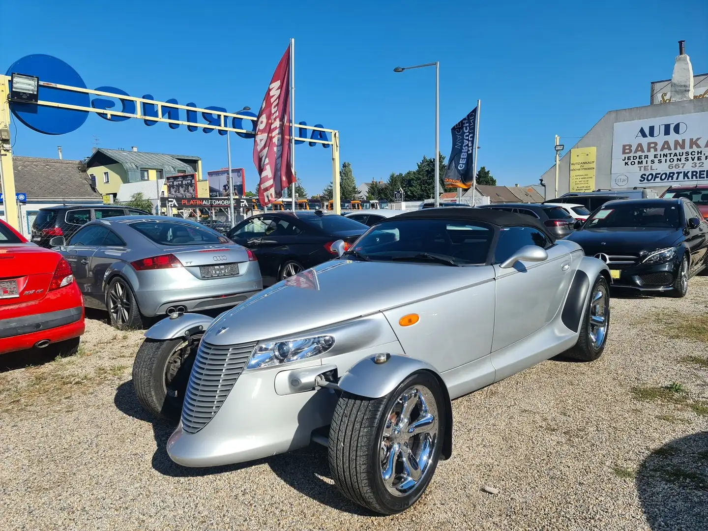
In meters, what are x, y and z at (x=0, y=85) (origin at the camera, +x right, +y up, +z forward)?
(-8.51, 4.32, 11.99)

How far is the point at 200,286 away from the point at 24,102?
1019 cm

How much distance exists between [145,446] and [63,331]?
196 centimetres

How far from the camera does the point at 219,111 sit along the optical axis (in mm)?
17484

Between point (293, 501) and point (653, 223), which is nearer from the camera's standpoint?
point (293, 501)

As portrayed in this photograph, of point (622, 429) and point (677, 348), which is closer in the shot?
point (622, 429)

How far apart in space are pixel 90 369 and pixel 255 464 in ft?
8.41

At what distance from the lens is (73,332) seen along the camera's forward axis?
15.1 feet

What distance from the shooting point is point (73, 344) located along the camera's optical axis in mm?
5152

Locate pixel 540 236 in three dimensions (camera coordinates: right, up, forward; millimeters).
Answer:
(1621, 250, 4332)

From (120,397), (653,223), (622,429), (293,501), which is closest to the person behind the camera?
(293,501)

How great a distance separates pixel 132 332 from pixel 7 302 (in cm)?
179

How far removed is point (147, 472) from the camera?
283 cm

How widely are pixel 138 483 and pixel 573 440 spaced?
257 cm

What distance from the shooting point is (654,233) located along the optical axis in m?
7.35

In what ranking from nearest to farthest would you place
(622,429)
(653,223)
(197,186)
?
(622,429) < (653,223) < (197,186)

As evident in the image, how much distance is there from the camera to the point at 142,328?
593 centimetres

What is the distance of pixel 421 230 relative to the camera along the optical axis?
12.8 feet

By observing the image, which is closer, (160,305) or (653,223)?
(160,305)

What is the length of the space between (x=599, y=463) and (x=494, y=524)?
877 mm

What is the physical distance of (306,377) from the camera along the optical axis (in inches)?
95.9

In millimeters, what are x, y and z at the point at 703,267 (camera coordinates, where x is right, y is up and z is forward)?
(6305, -40, 8984)

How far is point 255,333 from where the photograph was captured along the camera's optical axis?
2.52 m
